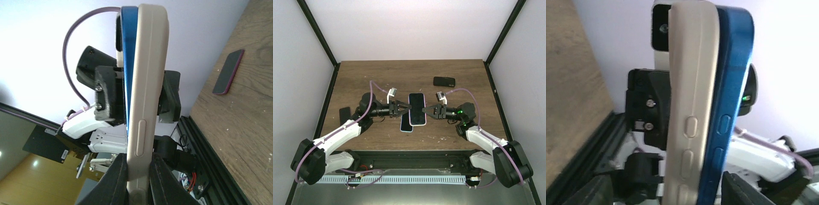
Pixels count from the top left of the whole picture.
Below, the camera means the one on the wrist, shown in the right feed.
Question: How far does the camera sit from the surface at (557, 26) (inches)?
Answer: roughly 19.5 inches

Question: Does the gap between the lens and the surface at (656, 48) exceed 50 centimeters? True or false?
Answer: false

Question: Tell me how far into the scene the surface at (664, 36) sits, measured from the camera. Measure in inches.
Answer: roughly 8.0 inches

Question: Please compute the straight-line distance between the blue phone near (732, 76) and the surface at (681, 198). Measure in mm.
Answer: roughly 49 millimeters

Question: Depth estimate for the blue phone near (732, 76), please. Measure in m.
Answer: roughly 0.071 meters

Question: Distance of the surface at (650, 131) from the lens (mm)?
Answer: roughly 210 millimeters

